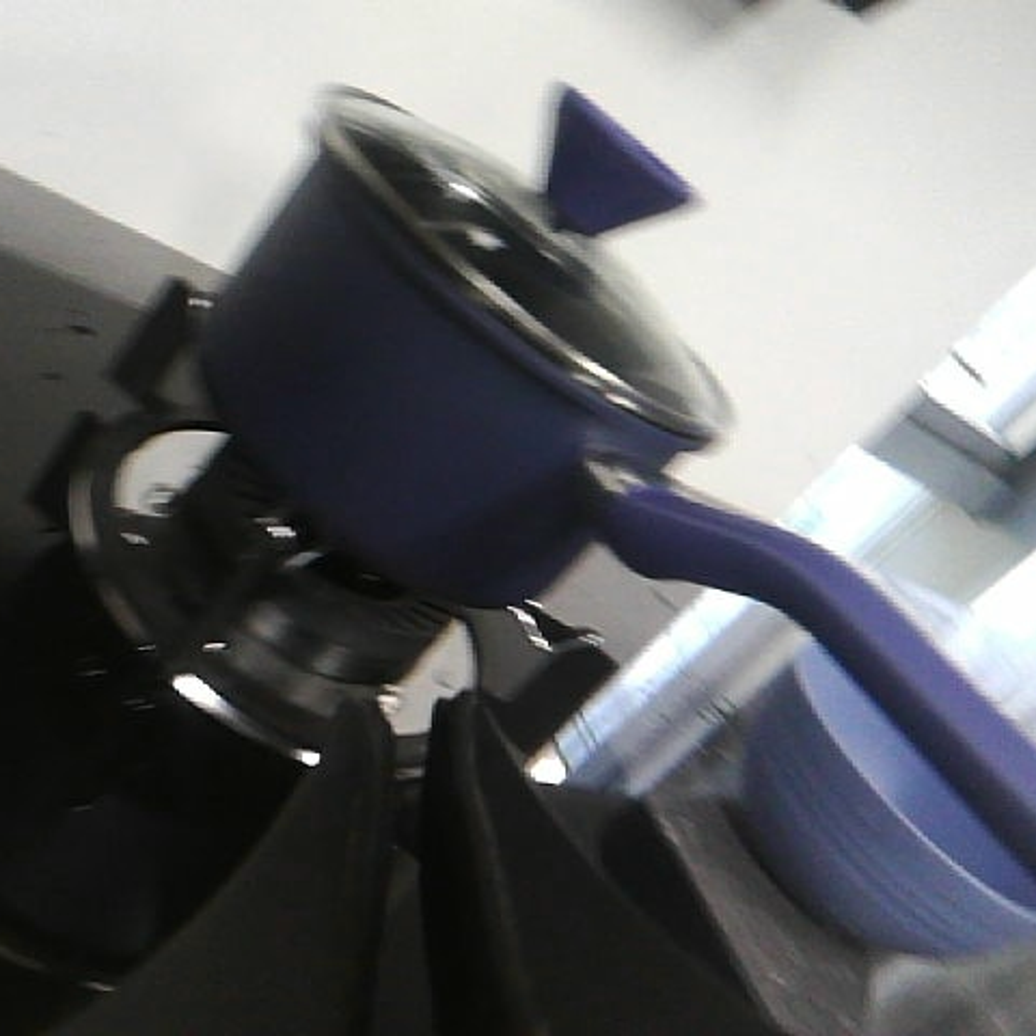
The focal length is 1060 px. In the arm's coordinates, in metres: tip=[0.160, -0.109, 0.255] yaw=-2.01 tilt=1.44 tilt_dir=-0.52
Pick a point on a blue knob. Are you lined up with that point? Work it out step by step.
Blue knob: at (607, 171)
Going straight down, the gripper lands: below the picture
Gap right in the picture: about 0.046 m
Gap up in the picture: about 0.240 m
Picture right, in the arm's axes = (cos(yaw), sin(yaw)) = (cos(-2.01), sin(-2.01)) = (-0.425, -0.905)
Picture up, in the arm's axes = (-sin(yaw), cos(yaw)) = (0.905, -0.425)
Move = gap right * picture right + gap up * picture up = 0.046 * (-0.425, -0.905) + 0.240 * (0.905, -0.425) = (0.198, -0.144) m
Target = tip + move = (0.160, -0.109) + (0.198, -0.144) = (0.358, -0.253) m
Length of the move = sqrt(0.198^2 + (-0.144)^2) = 0.245 m
Lined up (within 0.02 m)? 0.245 >= 0.02, so no
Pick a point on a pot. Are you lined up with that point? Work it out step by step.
Pot: at (415, 421)
Going straight down, the gripper lands: below the picture
Gap right in the picture: about 0.026 m
Gap up in the picture: about 0.173 m
Picture right, in the arm's axes = (cos(yaw), sin(yaw)) = (cos(-2.01), sin(-2.01)) = (-0.425, -0.905)
Picture up, in the arm's axes = (-sin(yaw), cos(yaw)) = (0.905, -0.425)
Move = gap right * picture right + gap up * picture up = 0.026 * (-0.425, -0.905) + 0.173 * (0.905, -0.425) = (0.146, -0.097) m
Target = tip + move = (0.160, -0.109) + (0.146, -0.097) = (0.306, -0.206) m
Length of the move = sqrt(0.146^2 + (-0.097)^2) = 0.175 m
Lined up (within 0.02 m)? 0.175 >= 0.02, so no
